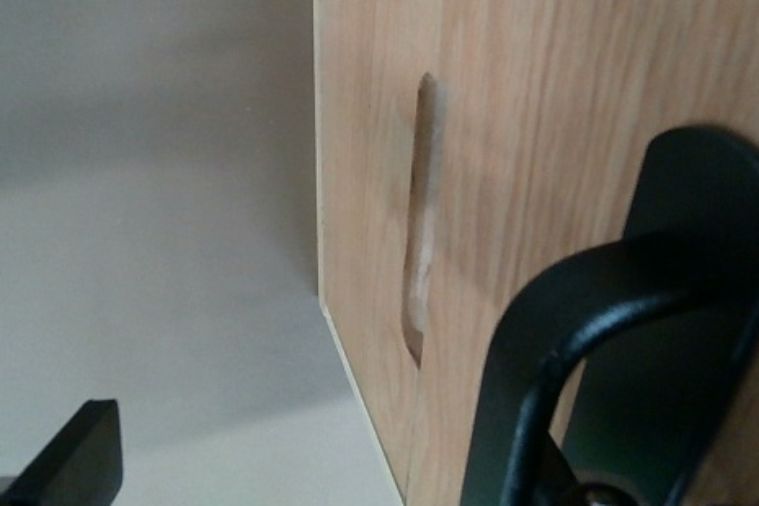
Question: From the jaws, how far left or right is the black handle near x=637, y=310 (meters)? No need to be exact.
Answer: Approximately 0.06 meters right.

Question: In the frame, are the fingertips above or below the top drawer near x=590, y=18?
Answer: In the frame, the fingertips are below the top drawer near x=590, y=18.

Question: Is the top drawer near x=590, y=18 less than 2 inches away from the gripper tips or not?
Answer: No.

